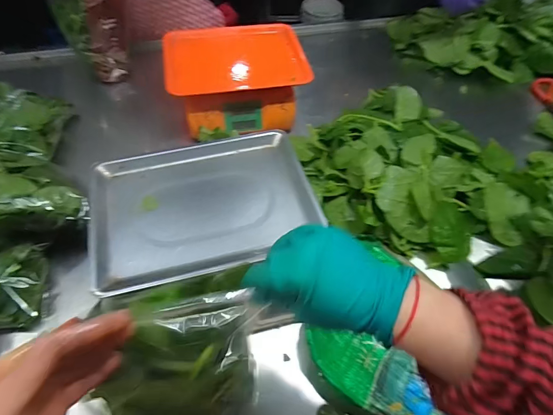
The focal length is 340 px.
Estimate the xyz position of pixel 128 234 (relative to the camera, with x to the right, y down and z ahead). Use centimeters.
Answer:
(-22.1, 4.0, 49.2)

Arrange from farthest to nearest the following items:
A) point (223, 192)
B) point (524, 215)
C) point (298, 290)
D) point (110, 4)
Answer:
point (110, 4) > point (524, 215) > point (223, 192) > point (298, 290)

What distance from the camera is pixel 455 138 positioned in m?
0.742

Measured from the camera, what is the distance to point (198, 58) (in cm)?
69.3

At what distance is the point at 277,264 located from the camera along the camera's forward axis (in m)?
0.270

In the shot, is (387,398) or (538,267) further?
(538,267)

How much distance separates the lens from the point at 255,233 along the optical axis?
0.521 meters

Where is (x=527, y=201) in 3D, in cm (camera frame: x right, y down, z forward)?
(46.3, -1.1, 66.4)

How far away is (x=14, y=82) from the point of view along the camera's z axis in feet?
2.990

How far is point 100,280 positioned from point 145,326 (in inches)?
8.02

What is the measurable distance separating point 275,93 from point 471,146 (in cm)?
42.5

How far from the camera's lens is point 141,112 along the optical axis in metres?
0.859

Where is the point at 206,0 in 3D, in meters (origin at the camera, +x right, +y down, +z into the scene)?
(-0.189, -0.553, 0.901)

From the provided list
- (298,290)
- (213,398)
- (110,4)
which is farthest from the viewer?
(110,4)

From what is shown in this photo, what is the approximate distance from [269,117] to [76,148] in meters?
0.437

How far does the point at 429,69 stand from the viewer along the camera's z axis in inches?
35.86

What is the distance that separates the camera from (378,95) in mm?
831

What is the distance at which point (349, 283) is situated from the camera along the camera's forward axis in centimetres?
25.9

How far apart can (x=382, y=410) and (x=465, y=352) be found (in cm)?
27.2

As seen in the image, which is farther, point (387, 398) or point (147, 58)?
point (147, 58)

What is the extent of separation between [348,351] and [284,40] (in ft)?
2.067

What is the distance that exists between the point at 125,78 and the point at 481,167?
0.833 m

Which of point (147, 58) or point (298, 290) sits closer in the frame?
point (298, 290)
